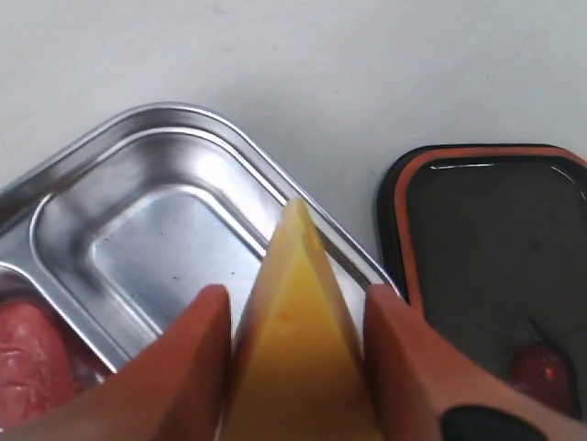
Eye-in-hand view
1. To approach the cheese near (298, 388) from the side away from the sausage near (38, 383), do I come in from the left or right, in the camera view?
right
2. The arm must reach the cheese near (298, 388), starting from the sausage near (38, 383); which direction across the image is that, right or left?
right
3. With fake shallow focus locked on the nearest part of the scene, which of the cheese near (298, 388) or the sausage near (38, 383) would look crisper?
the cheese
